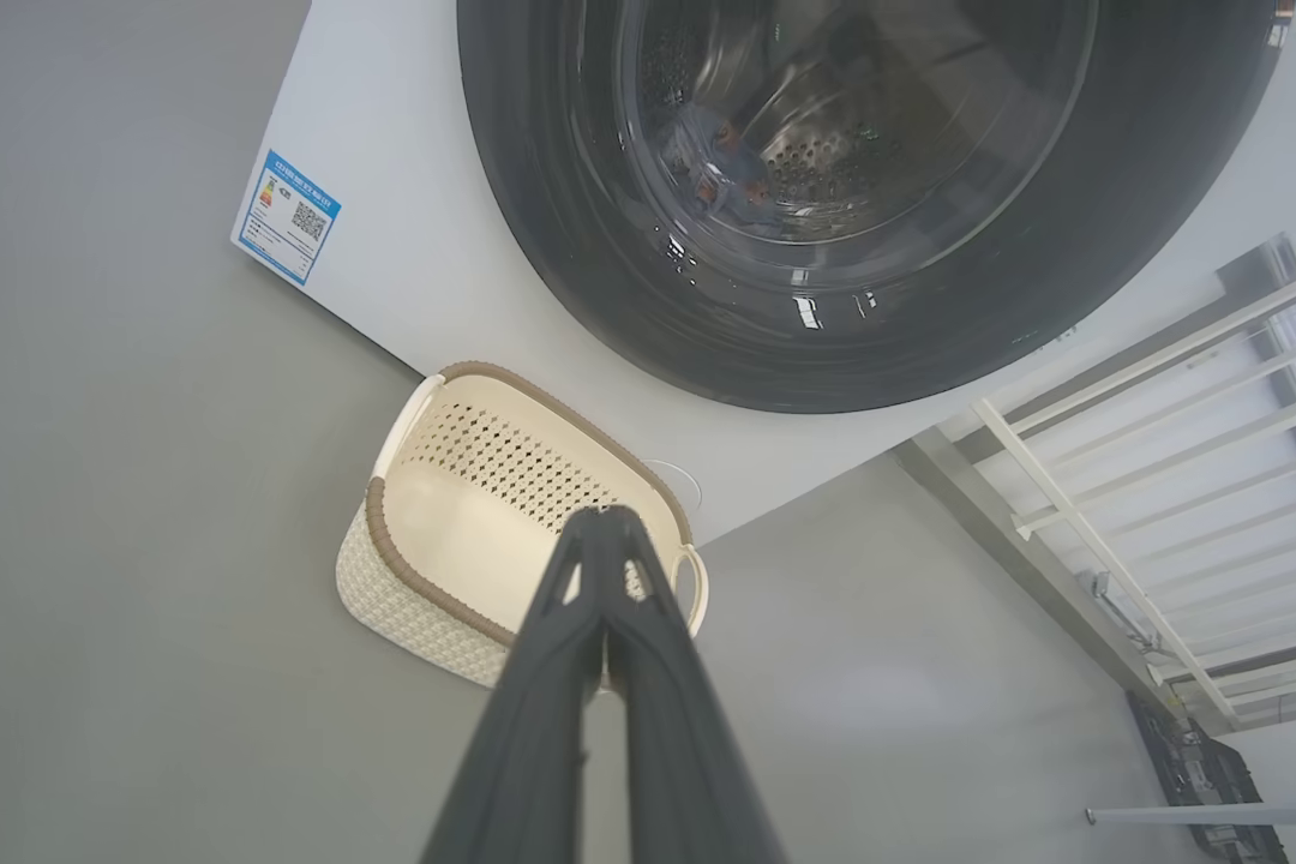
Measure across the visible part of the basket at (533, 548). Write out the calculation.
True size ≈ 22.4 cm
Edges: (460, 675), (600, 432)
Apparent size = √((600 - 460)² + (675 - 432)²) = 280 px
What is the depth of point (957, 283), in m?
0.397
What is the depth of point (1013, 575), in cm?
151.0
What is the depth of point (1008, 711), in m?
1.096
